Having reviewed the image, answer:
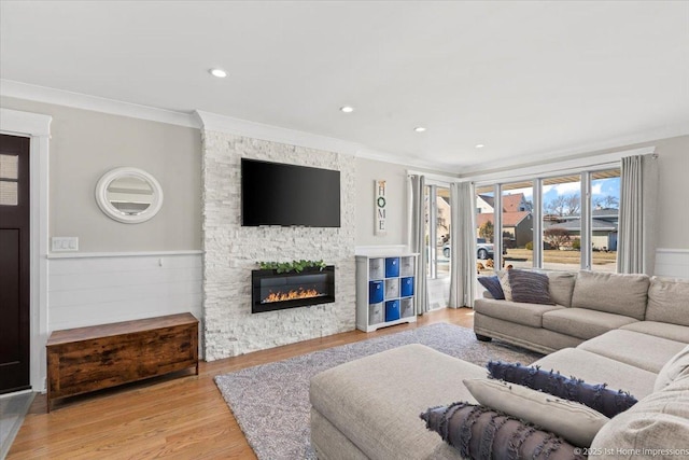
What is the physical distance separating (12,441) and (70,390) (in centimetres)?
44

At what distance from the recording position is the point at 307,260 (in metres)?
4.20

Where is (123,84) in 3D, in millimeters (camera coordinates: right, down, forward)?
(-1835, -1206, 2779)

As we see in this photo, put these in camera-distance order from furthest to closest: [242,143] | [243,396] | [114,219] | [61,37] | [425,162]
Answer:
[425,162] > [242,143] > [114,219] > [243,396] > [61,37]

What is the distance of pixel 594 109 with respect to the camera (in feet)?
10.8

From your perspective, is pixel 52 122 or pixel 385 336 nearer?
pixel 52 122

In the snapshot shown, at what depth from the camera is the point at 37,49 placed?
7.35 feet

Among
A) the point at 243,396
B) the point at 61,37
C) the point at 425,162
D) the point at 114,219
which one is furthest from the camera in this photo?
the point at 425,162

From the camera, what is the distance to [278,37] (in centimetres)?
211

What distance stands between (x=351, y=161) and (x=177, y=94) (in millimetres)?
2308

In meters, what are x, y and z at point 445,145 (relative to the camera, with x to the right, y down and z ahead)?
(1.40, -1.17, 4.67)

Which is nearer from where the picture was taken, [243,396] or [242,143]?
[243,396]

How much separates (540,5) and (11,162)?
13.2 feet

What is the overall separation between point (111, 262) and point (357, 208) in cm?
302

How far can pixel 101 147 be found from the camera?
312 centimetres

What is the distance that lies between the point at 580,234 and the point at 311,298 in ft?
12.8

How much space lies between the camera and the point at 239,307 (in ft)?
12.1

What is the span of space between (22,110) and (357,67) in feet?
9.29

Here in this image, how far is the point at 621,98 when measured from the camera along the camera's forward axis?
303 cm

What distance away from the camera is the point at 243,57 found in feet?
7.73

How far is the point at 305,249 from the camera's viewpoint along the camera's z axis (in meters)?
4.21

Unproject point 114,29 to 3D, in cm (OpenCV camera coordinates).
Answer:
(-140, -122, 204)

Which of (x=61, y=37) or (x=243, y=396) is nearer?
(x=61, y=37)
